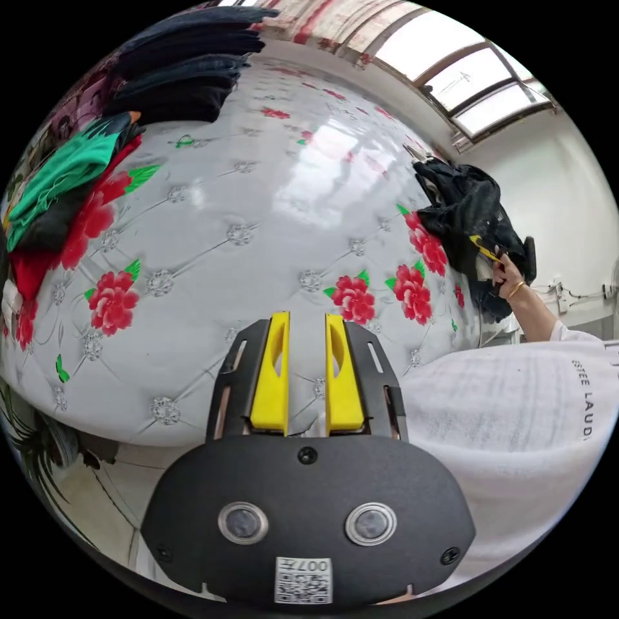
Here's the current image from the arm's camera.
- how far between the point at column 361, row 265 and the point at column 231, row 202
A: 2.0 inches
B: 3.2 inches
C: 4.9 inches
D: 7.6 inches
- D: 7.6 inches
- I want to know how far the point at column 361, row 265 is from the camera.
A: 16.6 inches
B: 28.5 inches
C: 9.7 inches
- C: 9.7 inches
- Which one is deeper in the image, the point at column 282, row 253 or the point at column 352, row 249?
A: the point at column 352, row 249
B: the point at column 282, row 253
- A: the point at column 352, row 249
